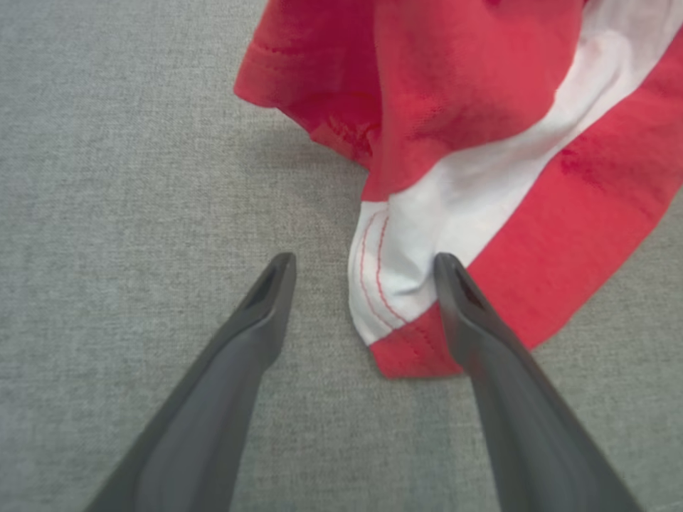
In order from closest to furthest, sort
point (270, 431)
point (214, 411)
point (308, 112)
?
point (214, 411)
point (270, 431)
point (308, 112)

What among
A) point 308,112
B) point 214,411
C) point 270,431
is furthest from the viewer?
point 308,112

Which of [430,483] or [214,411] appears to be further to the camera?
[430,483]

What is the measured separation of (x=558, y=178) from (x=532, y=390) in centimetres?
8.4

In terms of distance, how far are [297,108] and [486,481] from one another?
13.2 centimetres

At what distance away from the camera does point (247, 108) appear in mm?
142

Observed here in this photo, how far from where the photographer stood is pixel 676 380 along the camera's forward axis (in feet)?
0.391

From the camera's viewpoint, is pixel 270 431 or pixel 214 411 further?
pixel 270 431

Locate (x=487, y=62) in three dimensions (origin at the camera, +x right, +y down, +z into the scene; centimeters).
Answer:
(3.1, -4.1, 7.1)

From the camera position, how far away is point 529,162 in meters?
0.108

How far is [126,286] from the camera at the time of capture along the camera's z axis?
0.107 metres

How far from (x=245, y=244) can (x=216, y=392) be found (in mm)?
58

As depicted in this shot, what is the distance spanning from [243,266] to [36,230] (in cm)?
6.8

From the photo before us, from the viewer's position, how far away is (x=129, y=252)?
0.111 m

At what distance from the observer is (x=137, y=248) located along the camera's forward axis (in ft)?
0.368

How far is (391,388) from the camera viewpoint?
0.107 meters

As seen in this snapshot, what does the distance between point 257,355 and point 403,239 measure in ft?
0.148

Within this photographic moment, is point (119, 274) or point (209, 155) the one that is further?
point (209, 155)

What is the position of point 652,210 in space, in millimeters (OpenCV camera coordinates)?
(111, -16, 119)

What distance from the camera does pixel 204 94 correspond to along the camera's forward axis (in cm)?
14.3

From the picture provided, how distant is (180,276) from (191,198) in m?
0.029

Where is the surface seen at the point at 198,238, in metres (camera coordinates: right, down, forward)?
(-0.047, -0.006, 0.116)

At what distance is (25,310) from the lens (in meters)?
0.101
